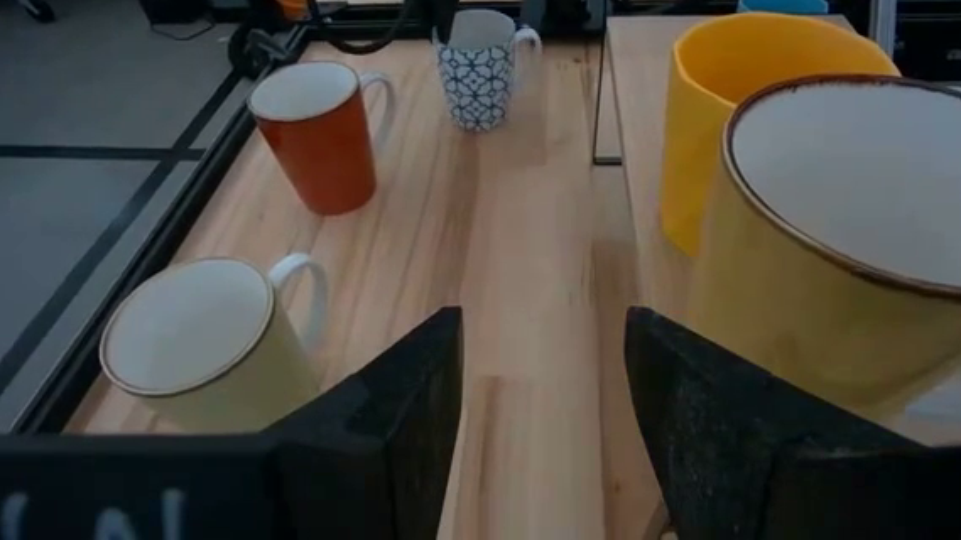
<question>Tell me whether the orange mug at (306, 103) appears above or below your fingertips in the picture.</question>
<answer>In the picture, the orange mug at (306, 103) is above the fingertips.</answer>
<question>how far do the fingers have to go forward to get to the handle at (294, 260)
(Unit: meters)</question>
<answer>I'd say 0.241 meters.</answer>
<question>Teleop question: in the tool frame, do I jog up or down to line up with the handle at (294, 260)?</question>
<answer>Move the gripper down.</answer>
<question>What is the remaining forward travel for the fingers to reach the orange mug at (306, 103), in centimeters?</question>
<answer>37.5 centimeters more.</answer>
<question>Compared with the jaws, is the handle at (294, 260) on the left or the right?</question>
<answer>Left, I think.</answer>
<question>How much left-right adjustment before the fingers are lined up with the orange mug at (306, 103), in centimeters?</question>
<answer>Around 17.8 centimeters left.</answer>
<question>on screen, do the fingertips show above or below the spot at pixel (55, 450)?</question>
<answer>In the picture, the fingertips are above the spot at pixel (55, 450).</answer>
